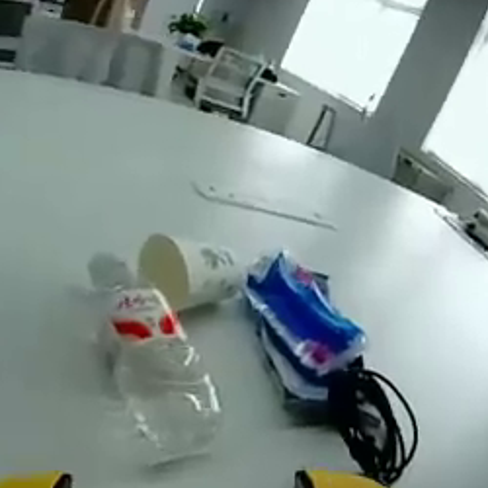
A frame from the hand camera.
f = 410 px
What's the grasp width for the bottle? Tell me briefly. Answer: About 5.4 centimeters across.
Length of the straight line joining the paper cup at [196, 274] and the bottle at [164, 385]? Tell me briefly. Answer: The distance is about 10.9 centimeters.
